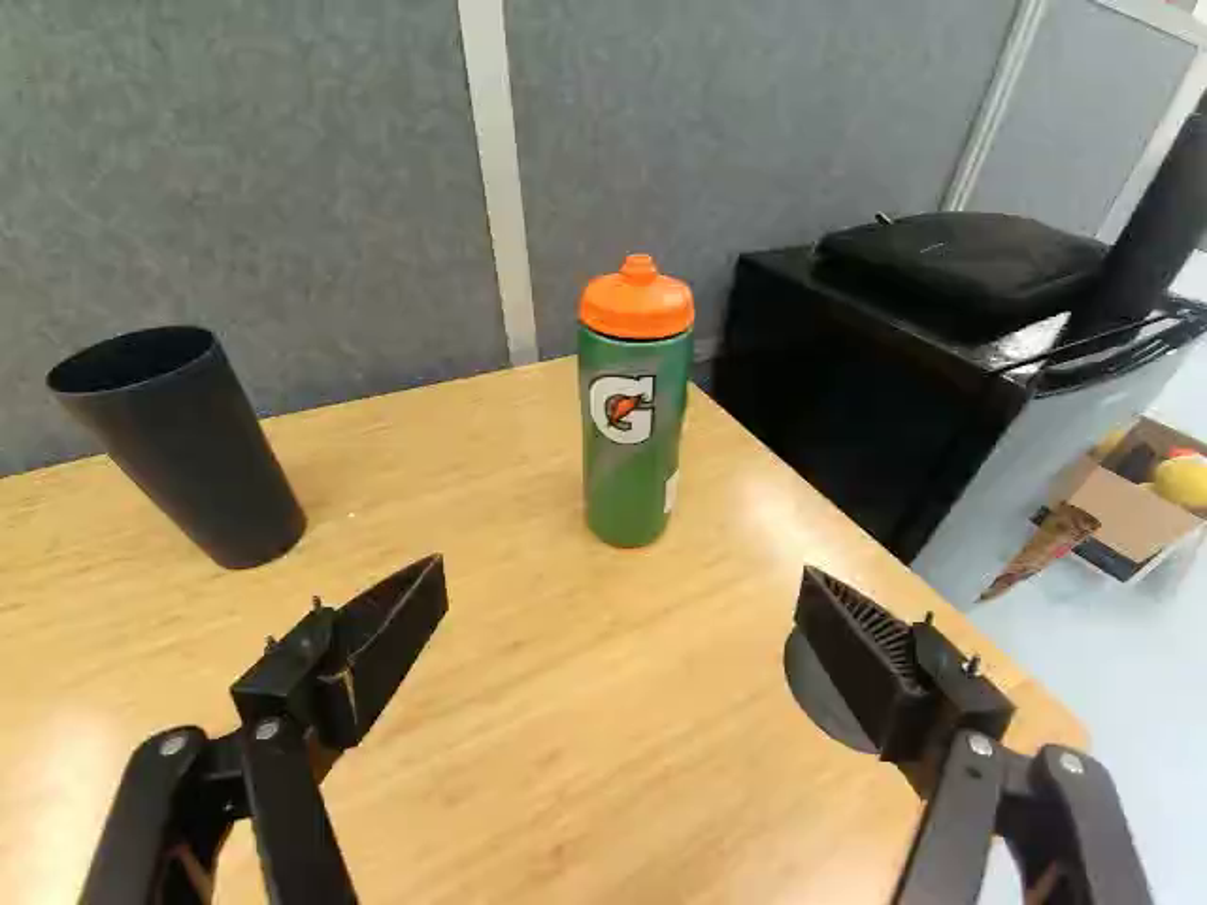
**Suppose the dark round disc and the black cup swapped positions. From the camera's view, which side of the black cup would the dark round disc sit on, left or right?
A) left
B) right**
A

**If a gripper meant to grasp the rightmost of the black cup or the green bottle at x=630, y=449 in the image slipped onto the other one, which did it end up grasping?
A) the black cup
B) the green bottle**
A

